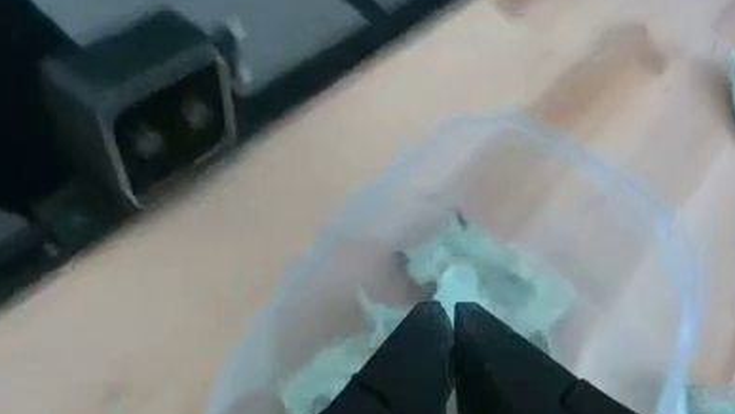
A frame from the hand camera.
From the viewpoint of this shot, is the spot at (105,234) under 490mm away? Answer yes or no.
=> Yes.
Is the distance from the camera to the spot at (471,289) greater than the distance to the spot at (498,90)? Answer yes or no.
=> No.
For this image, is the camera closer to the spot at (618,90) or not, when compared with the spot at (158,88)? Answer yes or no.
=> No.
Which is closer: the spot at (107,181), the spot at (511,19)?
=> The spot at (107,181), I think.
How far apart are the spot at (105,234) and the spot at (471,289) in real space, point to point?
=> Straight line: 121mm.
